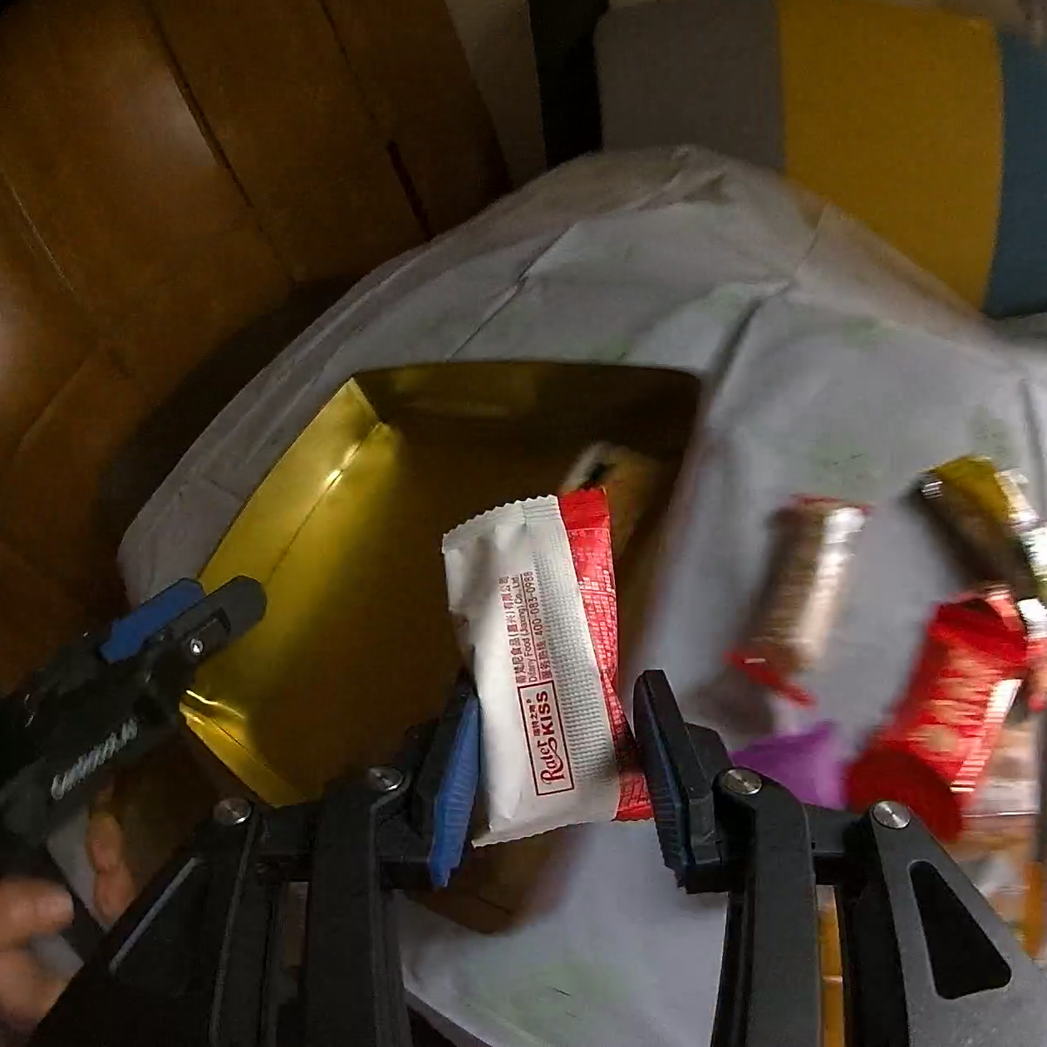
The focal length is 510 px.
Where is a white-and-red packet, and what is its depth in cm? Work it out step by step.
Pixel: (528, 568)
Edge pixels: (474, 675), (616, 655)
Span in pixels = √((616 − 474)² + (675 − 655)²) = 143 px
Real span ≈ 3.2 cm
Distance from the camera = focal length × real span / span in pixels = 510 × 3.2 / 143 = 11.4 cm
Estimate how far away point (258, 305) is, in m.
0.823
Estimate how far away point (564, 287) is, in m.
0.440
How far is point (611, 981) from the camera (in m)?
0.150
